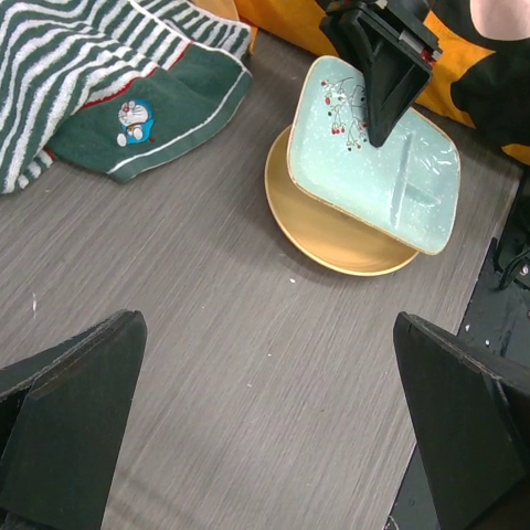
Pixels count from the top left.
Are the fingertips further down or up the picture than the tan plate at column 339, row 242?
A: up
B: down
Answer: B
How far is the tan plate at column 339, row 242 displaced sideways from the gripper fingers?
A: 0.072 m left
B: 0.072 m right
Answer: B
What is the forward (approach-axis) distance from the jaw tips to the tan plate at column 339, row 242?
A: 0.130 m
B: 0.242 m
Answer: B
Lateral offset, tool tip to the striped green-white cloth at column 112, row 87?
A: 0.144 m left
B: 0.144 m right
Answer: A
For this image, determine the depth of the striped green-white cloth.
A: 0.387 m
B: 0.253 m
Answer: A
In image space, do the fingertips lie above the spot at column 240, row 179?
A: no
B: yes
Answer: A
